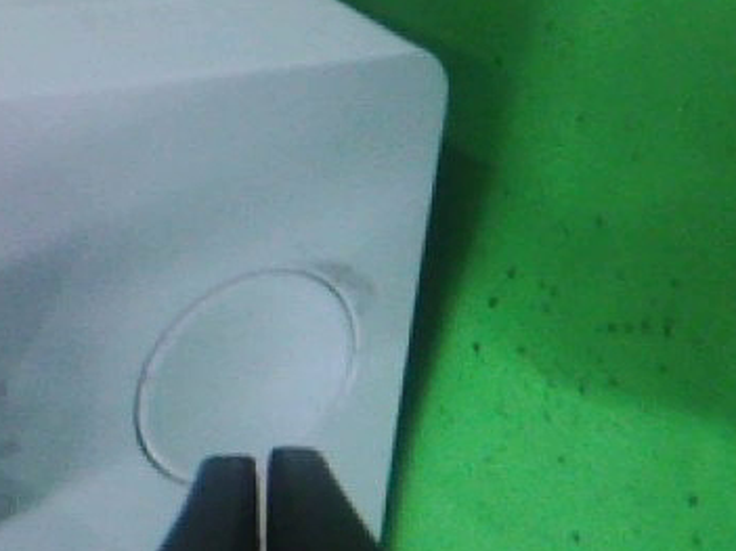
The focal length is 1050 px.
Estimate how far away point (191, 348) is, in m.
0.134
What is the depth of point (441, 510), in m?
0.174
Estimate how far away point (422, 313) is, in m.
0.170
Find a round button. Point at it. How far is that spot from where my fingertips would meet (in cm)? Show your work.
Where the fingertips would meet: pixel (241, 528), depth ≈ 12.0 cm
Round button: pixel (246, 373), depth ≈ 14.0 cm
Ahead = object depth - fingertip depth = 14.0 - 12.0 = 2.0 cm
Right of the fingertips ≈ 0.1 cm
Down from the fingertips ≈ -1.6 cm
Total distance = sqrt(ahead^2 + right^2 + down^2) = sqrt(2.0^2 + 0.1^2 + (-1.6)^2) = 2.6 cm
